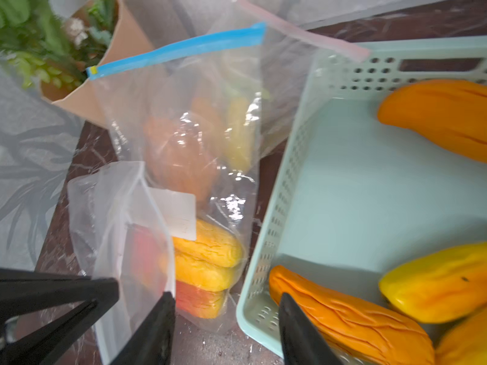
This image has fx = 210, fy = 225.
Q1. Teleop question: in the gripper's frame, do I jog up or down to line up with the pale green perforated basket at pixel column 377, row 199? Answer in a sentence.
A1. In the gripper frame, the vertical direction toward the pale green perforated basket at pixel column 377, row 199 is down.

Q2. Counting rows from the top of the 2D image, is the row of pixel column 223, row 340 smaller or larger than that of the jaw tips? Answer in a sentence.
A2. The row number is larger for pixel column 223, row 340.

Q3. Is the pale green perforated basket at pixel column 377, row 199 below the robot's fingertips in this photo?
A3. No.

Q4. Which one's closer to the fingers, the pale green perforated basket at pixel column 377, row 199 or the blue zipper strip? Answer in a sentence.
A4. Of the pale green perforated basket and the blue zipper strip, the one closer to the gripper's fingertips is the blue zipper strip.

